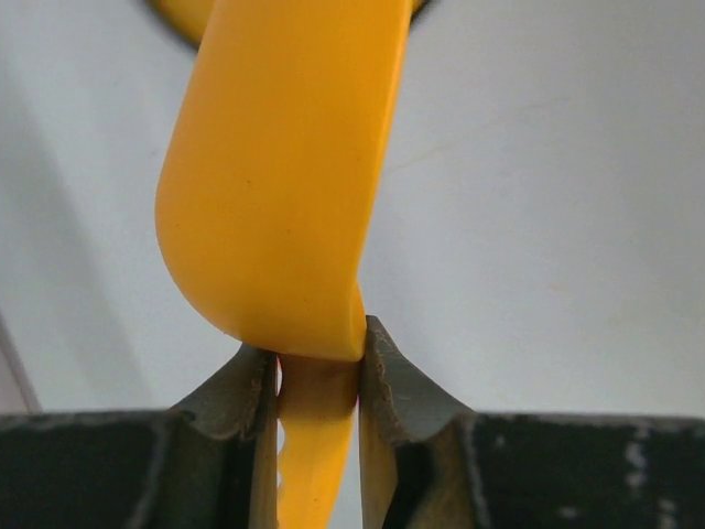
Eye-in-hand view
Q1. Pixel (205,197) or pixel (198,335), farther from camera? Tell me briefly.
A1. Comparing pixel (205,197) with pixel (198,335), the object at greater depth is pixel (198,335).

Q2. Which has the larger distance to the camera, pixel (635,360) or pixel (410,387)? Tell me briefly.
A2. Ranking pixel (635,360) and pixel (410,387) by depth, the farther comes out as pixel (635,360).

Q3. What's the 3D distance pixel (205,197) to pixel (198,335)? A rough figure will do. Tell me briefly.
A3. From pixel (205,197) to pixel (198,335) it is 25 cm.

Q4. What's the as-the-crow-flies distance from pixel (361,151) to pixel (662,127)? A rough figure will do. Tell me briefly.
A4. Measured in 3D, the distance from pixel (361,151) to pixel (662,127) is 30 cm.

